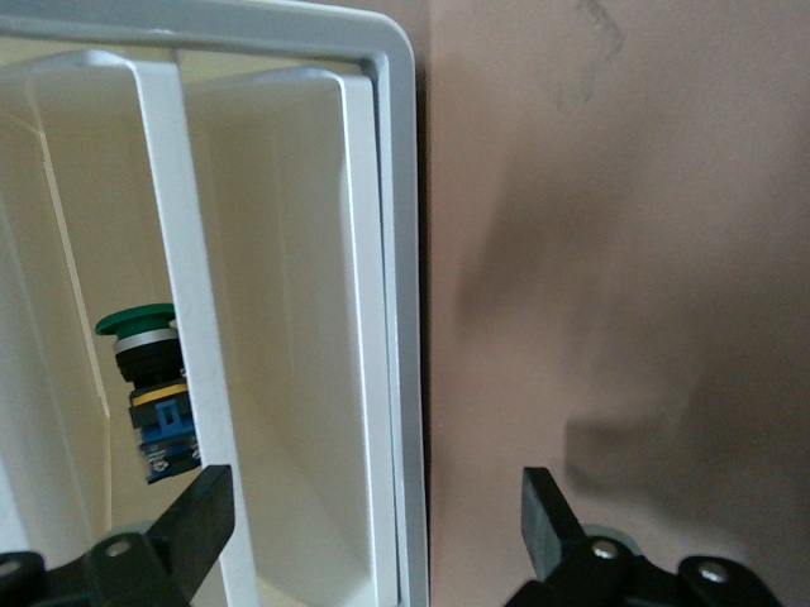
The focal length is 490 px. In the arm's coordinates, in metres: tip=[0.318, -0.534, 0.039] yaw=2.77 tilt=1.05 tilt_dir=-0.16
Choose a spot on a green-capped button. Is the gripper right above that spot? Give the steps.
Green-capped button: pixel (141, 378)
Going straight down, the gripper lands at: (491, 451)
Error right in the image ≈ -0.100 m
Error up in the image ≈ 0.020 m
Image right, in the arm's axes = (cos(yaw), sin(yaw)) = (cos(2.77), sin(2.77)) = (-0.932, 0.363)
Image up, in the arm's axes = (-sin(yaw), cos(yaw)) = (-0.363, -0.932)
Move = error right × image right + error up × image up = -0.100 × (-0.932, 0.363) + 0.020 × (-0.363, -0.932) = (0.086, -0.055) m
Goal = tip + move = (0.318, -0.534) + (0.086, -0.055) = (0.404, -0.589) m
Distance to move = √(0.086² + (-0.055)²) = 0.102 m
Lined up (within 0.02 m)? 0.102 ≥ 0.02, so no
